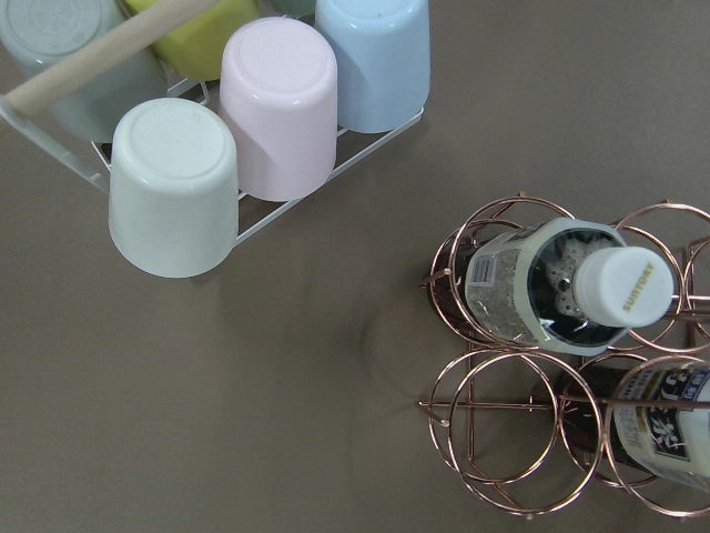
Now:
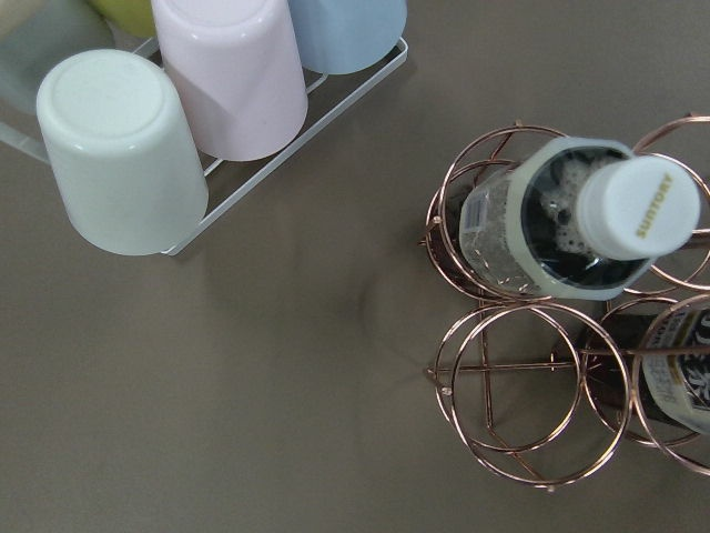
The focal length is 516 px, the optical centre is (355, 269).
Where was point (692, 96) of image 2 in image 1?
[667, 177]
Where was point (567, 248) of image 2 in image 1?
[564, 311]
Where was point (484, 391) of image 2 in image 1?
[468, 425]
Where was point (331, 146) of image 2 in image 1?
[347, 190]
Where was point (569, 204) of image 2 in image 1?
[569, 276]
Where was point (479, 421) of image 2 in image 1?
[462, 453]
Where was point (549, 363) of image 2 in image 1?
[527, 404]
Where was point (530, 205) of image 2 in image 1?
[535, 273]
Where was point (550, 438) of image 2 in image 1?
[527, 472]
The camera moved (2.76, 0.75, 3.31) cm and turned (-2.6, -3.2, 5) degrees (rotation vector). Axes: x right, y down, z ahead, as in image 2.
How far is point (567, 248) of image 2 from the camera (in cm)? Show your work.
Same point in image 1: (564, 311)
Lens distortion: small
Without the rotation = (564, 311) rotated by (2.6, 3.2, -5) degrees = (600, 268)
Parallax in x = 600 − 567 = 33 px
Pixels from centre = 600 − 355 = 245 px
Depth = (focal length × move right − pixels from centre × move ahead) ÷ parallax = (516 × 2.76 − 245 × 3.31) ÷ 33 = (1424.16 − 810.95) ÷ 33 = 613.21 ÷ 33 = 18.6 cm
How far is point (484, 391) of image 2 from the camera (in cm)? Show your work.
Same point in image 1: (468, 425)
Lens distortion: small
Without the rotation = (468, 425) rotated by (2.6, 3.2, -5) degrees = (509, 390)
Parallax in x = 509 − 484 = 25 px
Pixels from centre = 509 − 355 = 154 px
Depth = (focal length × move right − pixels from centre × move ahead) ÷ parallax = (516 × 2.76 − 154 × 3.31) ÷ 25 = (1424.16 − 509.74) ÷ 25 = 914.42 ÷ 25 = 36.6 cm
